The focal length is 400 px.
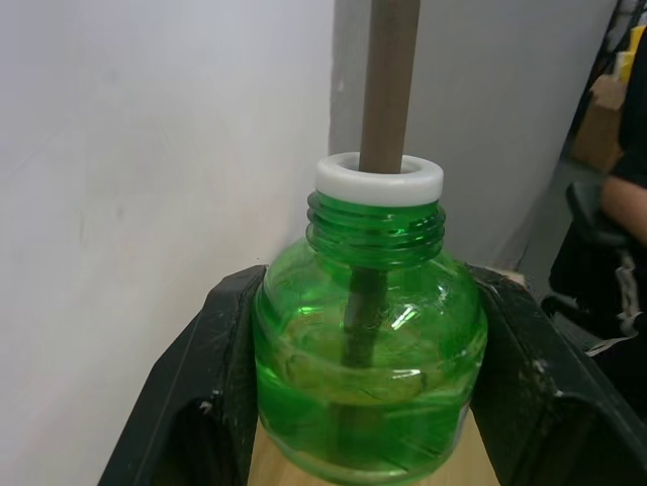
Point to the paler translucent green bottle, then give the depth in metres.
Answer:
(369, 376), 0.067 metres

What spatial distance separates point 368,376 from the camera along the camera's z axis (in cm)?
6.7

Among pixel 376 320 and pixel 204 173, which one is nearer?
pixel 376 320

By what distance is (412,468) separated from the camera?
0.239ft

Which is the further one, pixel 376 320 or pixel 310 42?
pixel 310 42

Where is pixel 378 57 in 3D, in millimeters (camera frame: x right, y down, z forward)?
(8, -28, 60)

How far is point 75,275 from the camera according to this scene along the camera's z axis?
192mm

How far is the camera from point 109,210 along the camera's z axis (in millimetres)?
205

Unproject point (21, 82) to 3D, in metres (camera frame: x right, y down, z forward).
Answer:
(-0.114, -0.060, 0.150)

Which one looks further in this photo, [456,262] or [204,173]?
[204,173]

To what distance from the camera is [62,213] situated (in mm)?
178

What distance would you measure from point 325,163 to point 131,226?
0.621ft

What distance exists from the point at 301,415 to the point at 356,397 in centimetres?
1.1

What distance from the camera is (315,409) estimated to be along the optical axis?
0.228 feet

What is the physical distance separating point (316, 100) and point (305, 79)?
0.059m

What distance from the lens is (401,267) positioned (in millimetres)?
68

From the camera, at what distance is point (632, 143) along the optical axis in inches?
29.22
